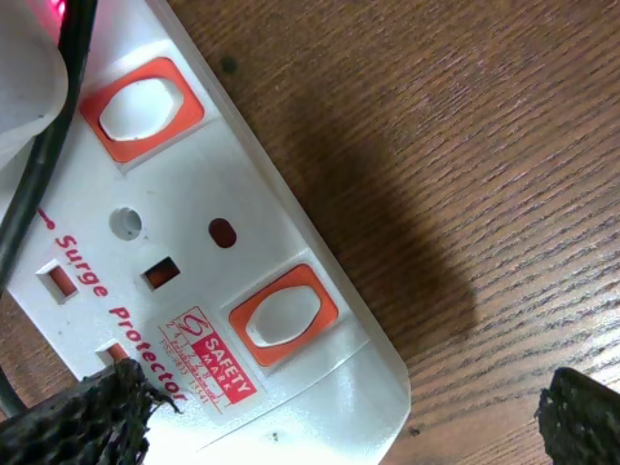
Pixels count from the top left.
how far ahead of the gripper tips is the socket at (199, 246) along its axis
A: 1.1 inches B: 4.3 inches C: 2.2 inches D: 0.6 inches
D
How far across, left or right, is the socket at (199, 246) from the jaws?
A: left 1.4 inches B: right 1.4 inches
A
Does the robot need to move its hand up or down, as its camera sees things, to point at the socket at (199, 246)?
A: up B: down
A
